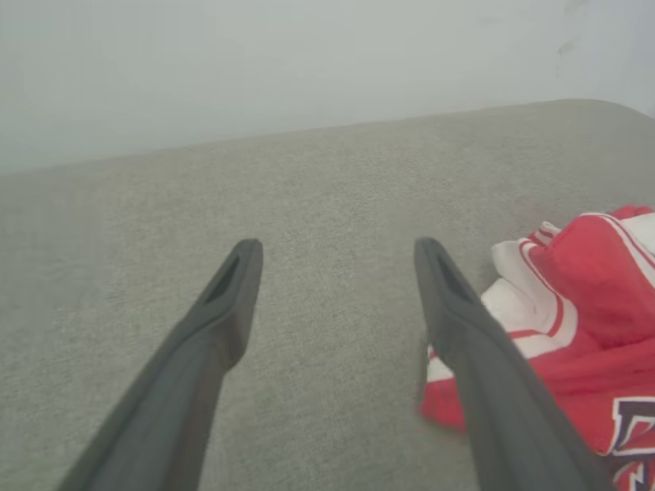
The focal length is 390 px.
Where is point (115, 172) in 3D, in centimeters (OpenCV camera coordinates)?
(-18.8, -6.5, 34.6)

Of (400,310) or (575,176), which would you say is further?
(575,176)

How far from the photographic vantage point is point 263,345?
0.227 m

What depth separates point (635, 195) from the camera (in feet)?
1.174

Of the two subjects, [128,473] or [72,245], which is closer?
[128,473]

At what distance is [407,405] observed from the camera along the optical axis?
210 mm

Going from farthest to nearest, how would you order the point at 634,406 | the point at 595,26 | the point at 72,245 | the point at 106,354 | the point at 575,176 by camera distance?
the point at 595,26 > the point at 575,176 > the point at 72,245 > the point at 106,354 > the point at 634,406

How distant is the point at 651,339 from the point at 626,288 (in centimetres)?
2.7

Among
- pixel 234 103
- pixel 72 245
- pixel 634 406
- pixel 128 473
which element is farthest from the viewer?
pixel 234 103

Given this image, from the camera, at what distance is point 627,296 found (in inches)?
7.08

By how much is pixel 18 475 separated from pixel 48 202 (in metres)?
0.209

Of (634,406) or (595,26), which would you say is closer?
(634,406)

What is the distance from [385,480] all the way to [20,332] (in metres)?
0.217

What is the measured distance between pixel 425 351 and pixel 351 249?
0.090 metres

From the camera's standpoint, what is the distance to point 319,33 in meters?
0.492

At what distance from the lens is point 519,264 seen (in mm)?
229

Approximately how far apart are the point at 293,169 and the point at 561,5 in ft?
1.886

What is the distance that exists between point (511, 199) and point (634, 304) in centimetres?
17.0

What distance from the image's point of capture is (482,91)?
64.8 centimetres

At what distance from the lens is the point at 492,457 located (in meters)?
0.061

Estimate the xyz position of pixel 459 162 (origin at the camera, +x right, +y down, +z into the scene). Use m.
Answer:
(0.130, -0.083, 0.374)

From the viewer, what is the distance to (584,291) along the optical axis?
0.191 meters

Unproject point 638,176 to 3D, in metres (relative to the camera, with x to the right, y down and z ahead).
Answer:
(0.333, -0.073, 0.383)
